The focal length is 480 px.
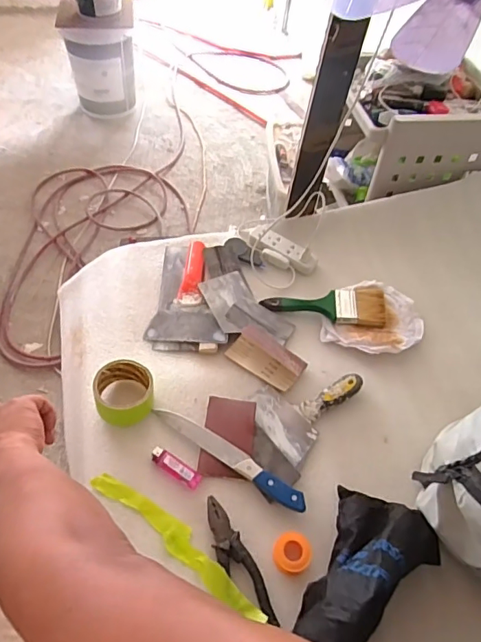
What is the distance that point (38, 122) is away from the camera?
2220mm

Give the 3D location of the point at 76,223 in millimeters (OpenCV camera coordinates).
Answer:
(-594, -355, 1749)

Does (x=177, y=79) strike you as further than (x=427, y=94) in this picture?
Yes

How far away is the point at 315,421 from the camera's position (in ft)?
2.474

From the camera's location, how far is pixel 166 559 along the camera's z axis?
2.025 feet

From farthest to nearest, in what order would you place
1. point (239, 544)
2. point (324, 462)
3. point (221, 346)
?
point (221, 346)
point (324, 462)
point (239, 544)

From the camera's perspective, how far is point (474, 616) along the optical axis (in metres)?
0.613

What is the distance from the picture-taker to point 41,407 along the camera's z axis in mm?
569

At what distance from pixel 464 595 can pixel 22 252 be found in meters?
1.566

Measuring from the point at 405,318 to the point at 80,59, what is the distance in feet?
6.164

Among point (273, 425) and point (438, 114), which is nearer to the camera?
point (273, 425)

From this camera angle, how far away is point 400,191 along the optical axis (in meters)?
1.070

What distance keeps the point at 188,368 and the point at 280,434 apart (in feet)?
0.613

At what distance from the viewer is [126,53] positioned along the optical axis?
2038 mm

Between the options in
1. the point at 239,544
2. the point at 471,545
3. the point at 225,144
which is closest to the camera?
the point at 471,545

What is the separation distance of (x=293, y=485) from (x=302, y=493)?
2.3 cm

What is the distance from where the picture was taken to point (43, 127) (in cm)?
219.1

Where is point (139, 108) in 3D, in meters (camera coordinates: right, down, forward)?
(-0.479, -1.012, 2.298)

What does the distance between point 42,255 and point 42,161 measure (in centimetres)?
62.9

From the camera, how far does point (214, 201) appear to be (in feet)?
6.209

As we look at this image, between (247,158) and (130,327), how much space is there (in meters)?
1.459

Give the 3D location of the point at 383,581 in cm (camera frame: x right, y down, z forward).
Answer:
(15.6, 28.3, 52.5)

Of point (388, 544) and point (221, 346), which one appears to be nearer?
point (388, 544)
